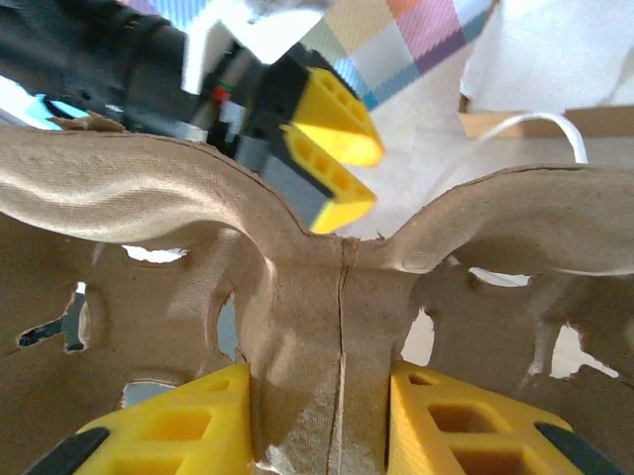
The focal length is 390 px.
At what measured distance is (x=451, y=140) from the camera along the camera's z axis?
0.546m

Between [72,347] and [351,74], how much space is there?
2.106 ft

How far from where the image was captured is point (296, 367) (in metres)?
0.081

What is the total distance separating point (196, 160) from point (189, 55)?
0.101m

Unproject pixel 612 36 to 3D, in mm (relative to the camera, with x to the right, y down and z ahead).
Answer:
(340, -230, 438)

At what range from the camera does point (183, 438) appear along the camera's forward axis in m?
0.071

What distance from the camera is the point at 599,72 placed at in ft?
1.414

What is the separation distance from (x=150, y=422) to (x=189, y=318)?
0.055 m

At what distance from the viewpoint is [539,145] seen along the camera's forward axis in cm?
47.1

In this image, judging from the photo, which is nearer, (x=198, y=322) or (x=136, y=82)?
(x=198, y=322)

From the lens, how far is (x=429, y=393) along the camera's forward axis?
7.3 centimetres

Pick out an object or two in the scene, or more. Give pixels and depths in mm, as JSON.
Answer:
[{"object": "cardboard cup carrier", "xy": [148, 198], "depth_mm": 78}]

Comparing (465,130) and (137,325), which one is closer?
(137,325)

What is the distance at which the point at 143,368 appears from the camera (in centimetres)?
12.2

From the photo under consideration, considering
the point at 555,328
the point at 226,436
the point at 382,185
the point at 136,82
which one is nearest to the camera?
the point at 226,436

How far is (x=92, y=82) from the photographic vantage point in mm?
174

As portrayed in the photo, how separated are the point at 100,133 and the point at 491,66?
569 mm

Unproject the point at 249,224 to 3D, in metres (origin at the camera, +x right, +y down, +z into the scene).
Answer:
(-0.012, -0.003, 0.076)
